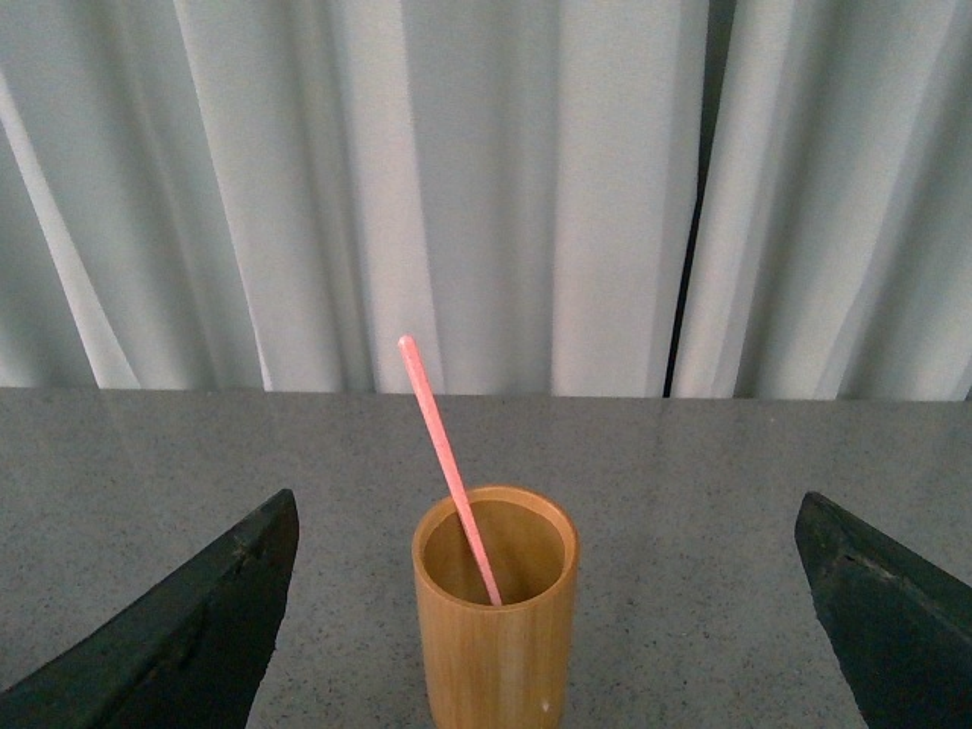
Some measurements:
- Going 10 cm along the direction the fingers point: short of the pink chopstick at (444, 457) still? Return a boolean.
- True
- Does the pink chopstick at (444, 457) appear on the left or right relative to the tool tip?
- Left.
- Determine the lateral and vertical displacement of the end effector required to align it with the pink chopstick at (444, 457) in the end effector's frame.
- 3.1 cm left / 12.3 cm down.
